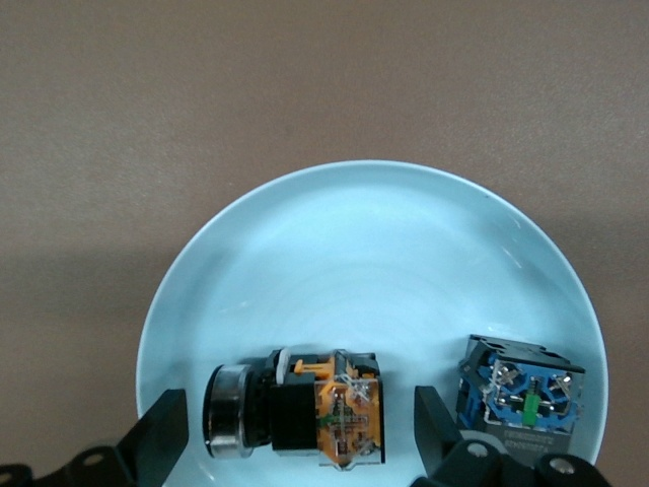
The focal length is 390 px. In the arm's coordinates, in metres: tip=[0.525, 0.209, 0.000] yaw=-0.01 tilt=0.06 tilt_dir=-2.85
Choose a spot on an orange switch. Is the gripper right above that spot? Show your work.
Orange switch: at (305, 407)
Spot straight below the gripper: (303, 396)
Offset right in the image: about 0.004 m
Offset up in the image: about 0.007 m, after correcting for the viewing angle (in raw pixels, the point is below the landing spot)
Image right, in the arm's axes = (cos(yaw), sin(yaw)) = (cos(-0.01), sin(-0.01)) = (1.000, -0.010)
Image up, in the arm's axes = (-sin(yaw), cos(yaw)) = (0.010, 1.000)
Move = offset right * image right + offset up * image up = 0.004 * (1.000, -0.010) + 0.007 * (0.010, 1.000) = (0.004, 0.007) m
Target = tip + move = (0.525, 0.209) + (0.004, 0.007) = (0.529, 0.216) m
Length of the move = sqrt(0.004^2 + 0.007^2) = 0.008 m
Lined up (within 0.02 m)? 0.008 < 0.02, so yes
